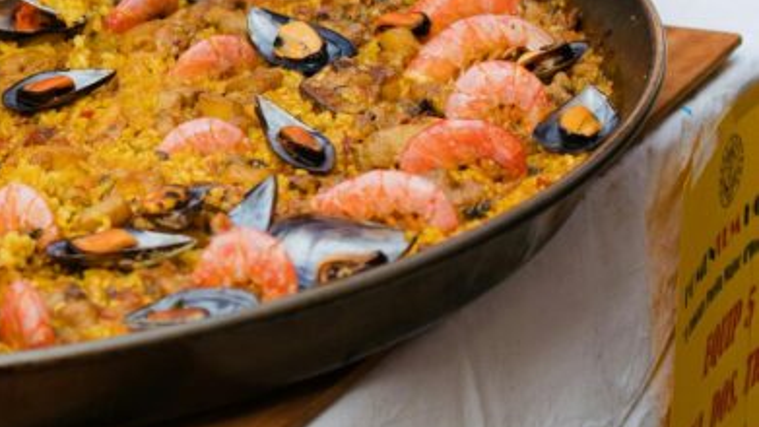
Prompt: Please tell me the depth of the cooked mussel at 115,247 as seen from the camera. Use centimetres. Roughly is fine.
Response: Looks like 125 cm.

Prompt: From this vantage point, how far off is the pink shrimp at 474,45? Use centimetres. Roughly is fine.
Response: About 142 cm from the camera.

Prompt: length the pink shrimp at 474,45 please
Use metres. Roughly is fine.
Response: 0.06 m, roughly.

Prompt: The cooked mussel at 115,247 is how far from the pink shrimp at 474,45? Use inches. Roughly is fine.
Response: Best guess: 10 in.

